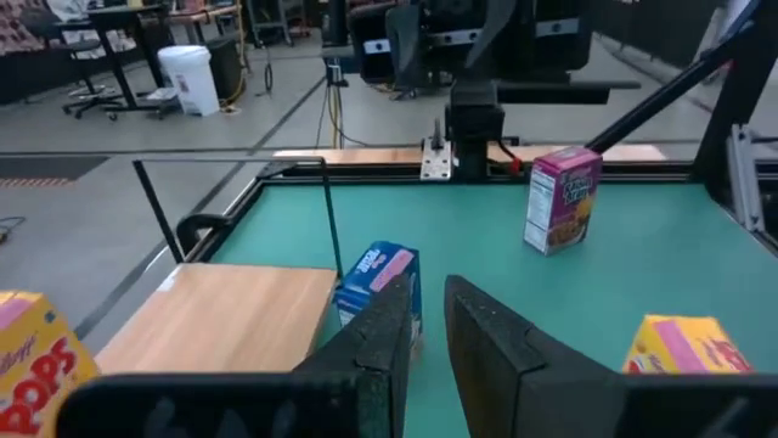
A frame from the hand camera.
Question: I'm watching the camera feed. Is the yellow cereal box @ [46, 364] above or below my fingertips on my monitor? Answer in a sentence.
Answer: The yellow cereal box @ [46, 364] appears below the fingertips in the picture.

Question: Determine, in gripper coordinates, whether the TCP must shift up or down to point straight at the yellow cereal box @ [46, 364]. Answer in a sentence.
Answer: In the gripper frame, pointing straight at the yellow cereal box @ [46, 364] requires the gripper to move down.

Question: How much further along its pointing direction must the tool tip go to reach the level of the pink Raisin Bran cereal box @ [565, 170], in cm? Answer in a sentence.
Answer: Along where the gripper points, the separation between its tips and the pink Raisin Bran cereal box @ [565, 170] is 34.3 centimetres.

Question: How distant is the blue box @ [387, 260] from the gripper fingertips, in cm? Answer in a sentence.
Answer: From the fingertips, the distance to the blue box @ [387, 260] comes to 20.7 centimetres.

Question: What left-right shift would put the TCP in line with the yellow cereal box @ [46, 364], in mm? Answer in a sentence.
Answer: To be in line with the yellow cereal box @ [46, 364], the fingertips should slide 233 millimetres to the left.

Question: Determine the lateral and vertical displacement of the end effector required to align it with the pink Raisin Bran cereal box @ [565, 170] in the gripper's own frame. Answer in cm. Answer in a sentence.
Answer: To center the pink Raisin Bran cereal box @ [565, 170] on the tool axis, the gripper moves 18.6 centimetres to the right and 4.1 centimetres down.

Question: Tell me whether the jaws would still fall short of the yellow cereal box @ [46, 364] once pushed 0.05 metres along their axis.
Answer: yes

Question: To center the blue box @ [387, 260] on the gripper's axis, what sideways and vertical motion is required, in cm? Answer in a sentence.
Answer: In the tool frame, pointing the fingers straight at the blue box @ [387, 260] calls for a shift of 1.5 centimetres to the left and 8.1 centimetres down.

